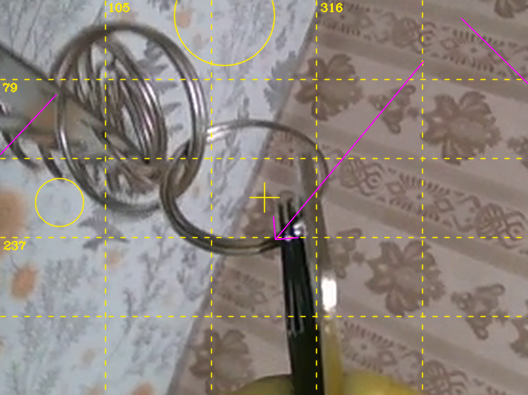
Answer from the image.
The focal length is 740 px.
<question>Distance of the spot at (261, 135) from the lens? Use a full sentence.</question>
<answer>The spot at (261, 135) has a depth from the camera of 681 millimetres.</answer>
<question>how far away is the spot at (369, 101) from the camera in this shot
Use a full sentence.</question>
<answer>Seen from the camera, the spot at (369, 101) lies at a depth of 695 millimetres.</answer>
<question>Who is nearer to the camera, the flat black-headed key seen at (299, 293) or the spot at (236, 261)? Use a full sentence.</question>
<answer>The flat black-headed key seen at (299, 293) and the spot at (236, 261) differ in depth, and the closer of them is the flat black-headed key seen at (299, 293).</answer>
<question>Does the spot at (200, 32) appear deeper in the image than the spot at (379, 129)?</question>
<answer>no</answer>
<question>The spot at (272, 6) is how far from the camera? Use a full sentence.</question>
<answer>From where the picture was taken, the spot at (272, 6) is about 623 millimetres away.</answer>
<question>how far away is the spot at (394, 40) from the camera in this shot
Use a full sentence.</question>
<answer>The spot at (394, 40) lies at roughly 693 millimetres from the camera.</answer>
